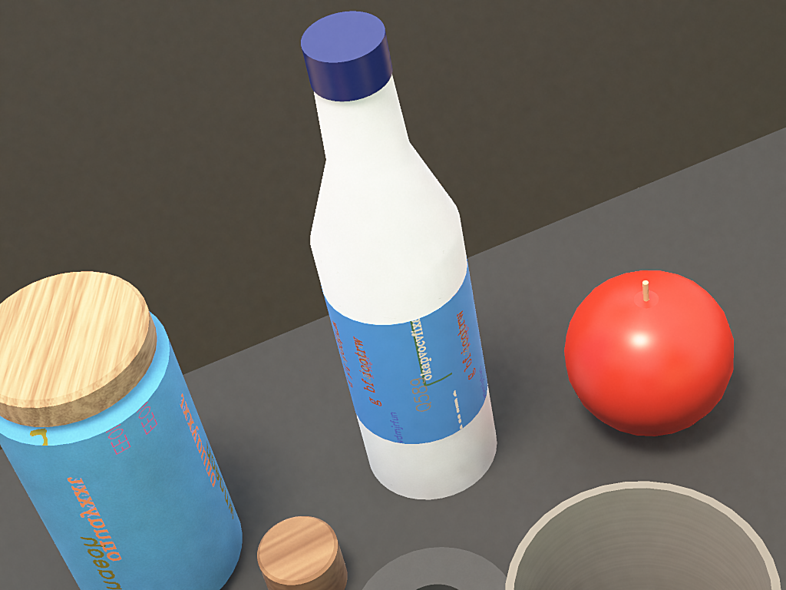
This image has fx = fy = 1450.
the cylinder @ (302, 556) distance from lens = 60.8 centimetres
the surface at (153, 306) z-depth = 117.4 centimetres
less depth (the jar @ (111, 439) vs the surface at (780, 106)) = the jar @ (111, 439)
est. distance the jar @ (111, 439) to the cylinder @ (302, 556) = 11.1 centimetres
